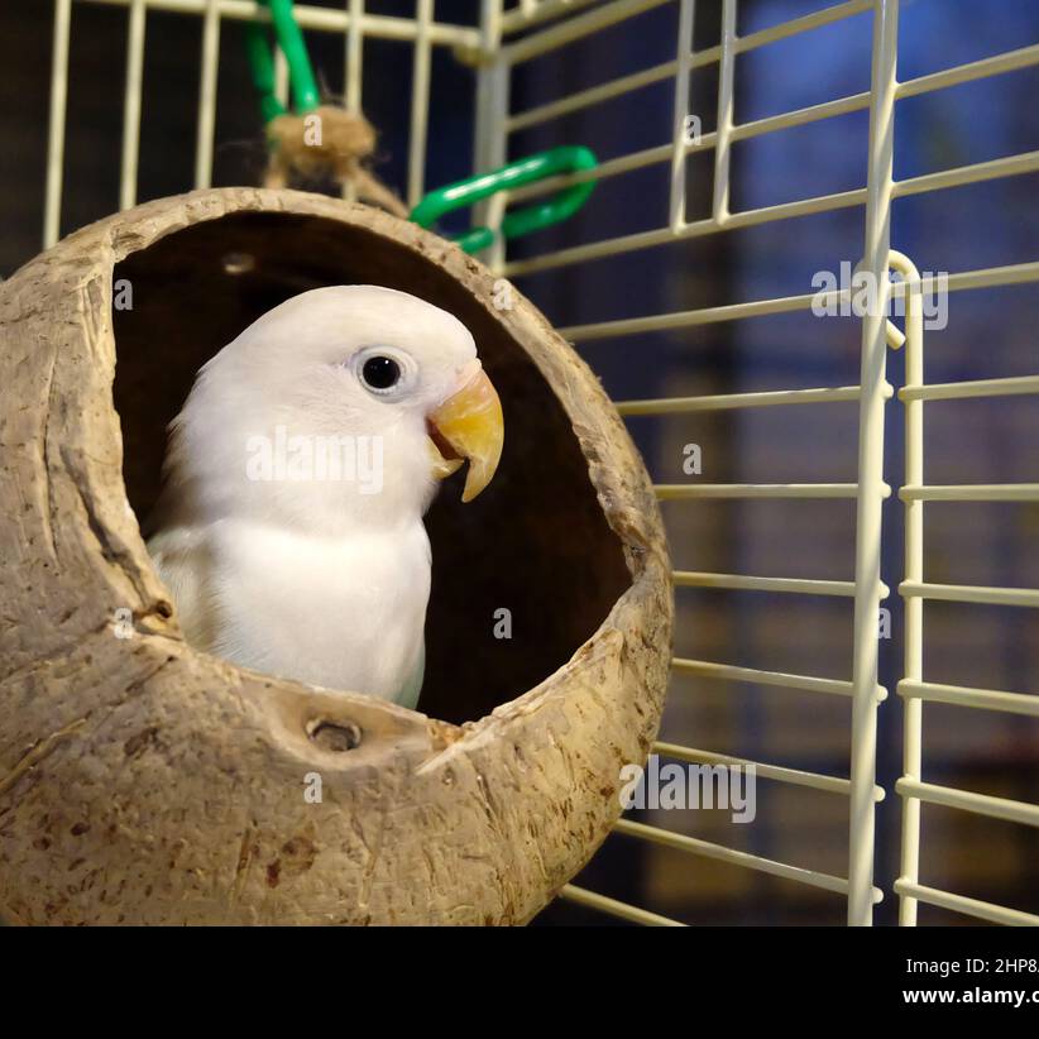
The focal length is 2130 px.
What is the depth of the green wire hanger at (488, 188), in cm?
33.7
